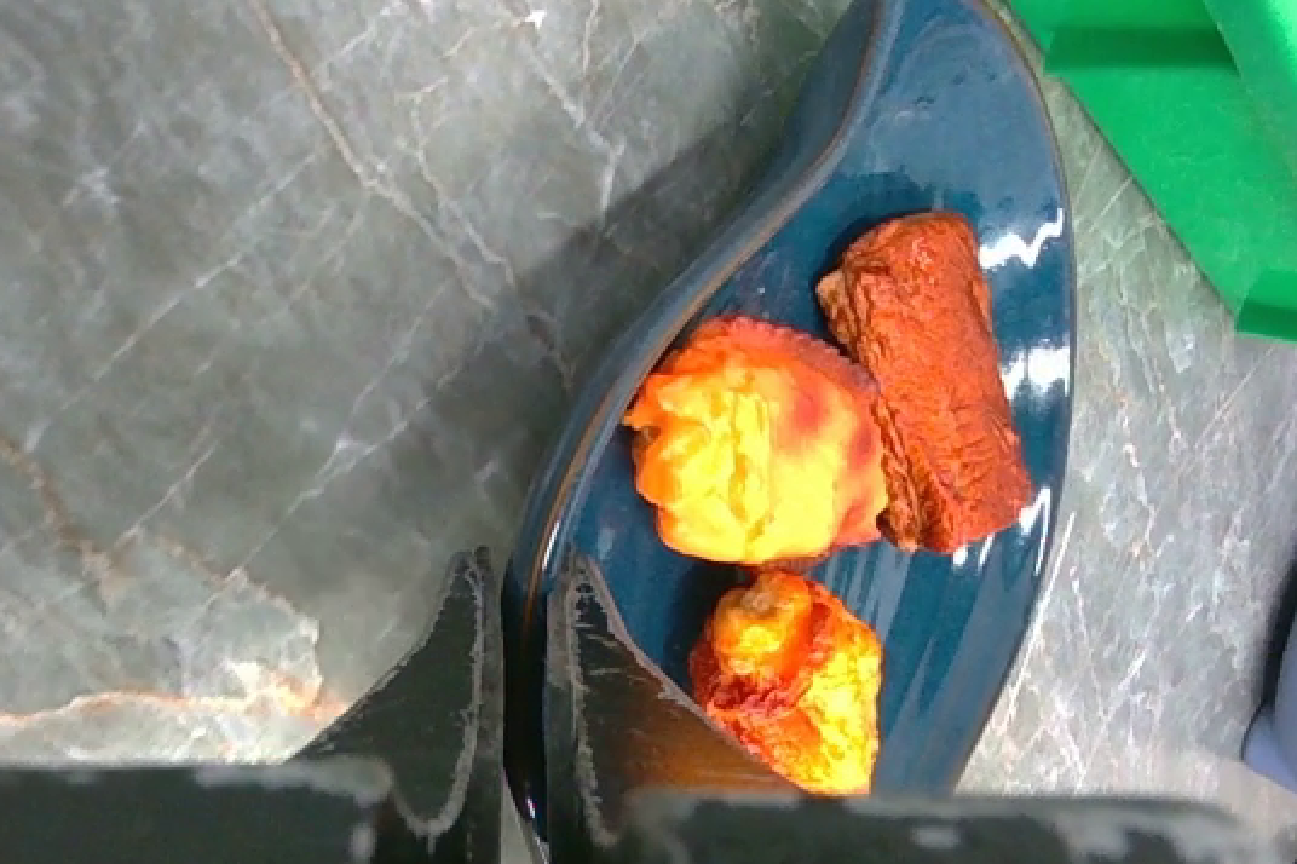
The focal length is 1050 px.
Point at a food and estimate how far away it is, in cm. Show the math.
Position in the image: (901, 298)
Opposite edges: (886, 224), (959, 545)
Span in pixels = sqrt((959 - 886)^2 + (545 - 224)^2) = 329 px
True span ≈ 5.9 cm
Depth = focal length * true span / span in pixels = 1050 * 5.9 / 329 = 18.8 cm
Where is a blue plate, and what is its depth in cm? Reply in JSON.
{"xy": [915, 131], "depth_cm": 18.6}
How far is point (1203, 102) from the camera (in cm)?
20.7
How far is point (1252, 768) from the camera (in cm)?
47.9
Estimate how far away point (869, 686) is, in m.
0.174
